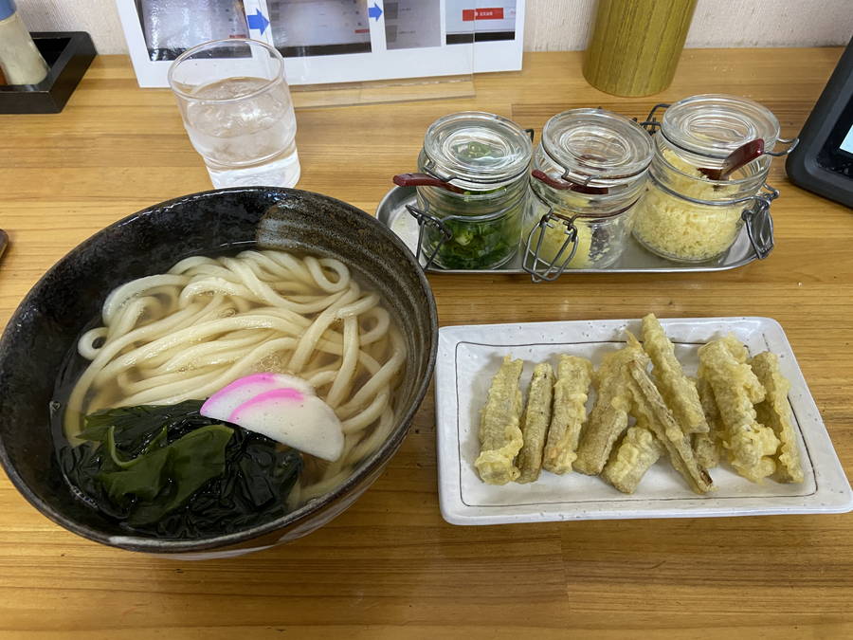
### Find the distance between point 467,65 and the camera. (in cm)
Around 65.5 cm.

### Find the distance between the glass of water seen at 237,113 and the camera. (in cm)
Around 54.7 cm.

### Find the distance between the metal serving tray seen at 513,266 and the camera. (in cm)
Around 53.4 cm.

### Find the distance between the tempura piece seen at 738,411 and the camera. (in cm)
Around 43.9 cm.

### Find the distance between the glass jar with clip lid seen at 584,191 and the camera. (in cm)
Around 48.6 cm.

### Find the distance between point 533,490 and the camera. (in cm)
Around 43.5 cm.

